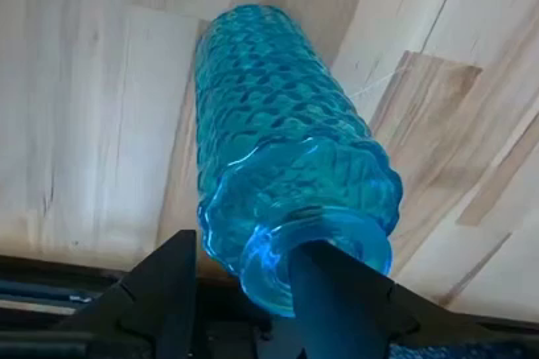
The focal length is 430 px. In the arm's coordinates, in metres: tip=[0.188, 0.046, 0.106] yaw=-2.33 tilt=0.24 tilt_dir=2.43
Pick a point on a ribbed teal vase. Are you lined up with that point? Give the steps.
Ribbed teal vase: pixel (299, 182)
Spot straight below the gripper: (248, 249)
Gap right in the picture ≈ 0.010 m
Gap up in the picture ≈ 0.021 m
Picture right, in the arm's axes = (cos(yaw), sin(yaw)) = (cos(-2.33), sin(-2.33)) = (-0.688, -0.725)
Picture up, in the arm's axes = (-sin(yaw), cos(yaw)) = (0.725, -0.688)
Move = gap right × picture right + gap up × picture up = 0.010 × (-0.688, -0.725) + 0.021 × (0.725, -0.688) = (0.008, -0.022) m
Goal = tip + move = (0.188, 0.046) + (0.008, -0.022) = (0.196, 0.024) m
Length of the move = √(0.008² + (-0.022)²) = 0.023 m
Lined up (within 0.02 m)? 0.023 ≥ 0.02, so no
